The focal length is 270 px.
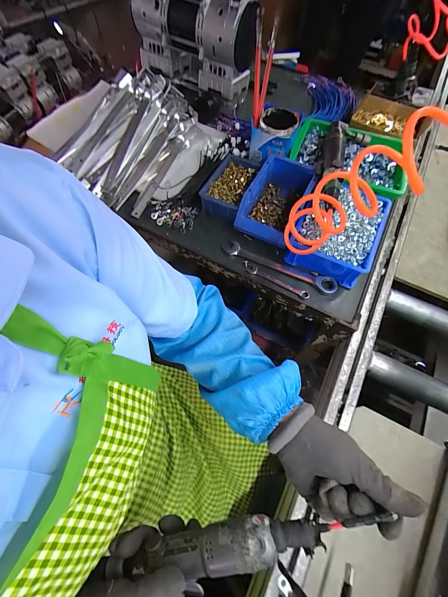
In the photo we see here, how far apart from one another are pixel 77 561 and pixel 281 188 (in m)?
0.668

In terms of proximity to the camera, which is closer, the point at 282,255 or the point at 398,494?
the point at 398,494

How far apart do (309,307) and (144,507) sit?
1.337 ft

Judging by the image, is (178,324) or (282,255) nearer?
(178,324)

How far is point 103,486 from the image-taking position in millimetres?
231

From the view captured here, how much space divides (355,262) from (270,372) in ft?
0.975

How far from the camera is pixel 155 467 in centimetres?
41.9

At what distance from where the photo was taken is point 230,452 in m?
0.499

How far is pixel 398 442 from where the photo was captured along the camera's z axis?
0.424 metres

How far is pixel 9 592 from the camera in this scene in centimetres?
17.6

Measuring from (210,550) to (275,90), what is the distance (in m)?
1.051

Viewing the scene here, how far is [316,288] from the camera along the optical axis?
0.526 metres

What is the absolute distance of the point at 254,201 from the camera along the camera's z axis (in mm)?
591

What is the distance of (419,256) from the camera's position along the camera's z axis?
0.579 metres

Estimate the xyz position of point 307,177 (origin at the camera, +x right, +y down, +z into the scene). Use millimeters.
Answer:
(176, -255, 578)

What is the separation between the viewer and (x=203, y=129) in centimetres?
73.6

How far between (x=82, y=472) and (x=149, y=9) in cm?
95.3

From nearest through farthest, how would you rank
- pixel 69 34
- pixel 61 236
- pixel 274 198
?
pixel 61 236 → pixel 274 198 → pixel 69 34

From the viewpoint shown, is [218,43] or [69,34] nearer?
[218,43]

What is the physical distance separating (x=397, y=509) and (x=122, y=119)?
0.850 metres

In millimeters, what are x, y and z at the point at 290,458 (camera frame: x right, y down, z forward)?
(71, 170, 292)

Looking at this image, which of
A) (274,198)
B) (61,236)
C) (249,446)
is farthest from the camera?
(274,198)

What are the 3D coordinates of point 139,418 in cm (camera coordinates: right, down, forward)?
(-8.0, 11.3, 25.8)
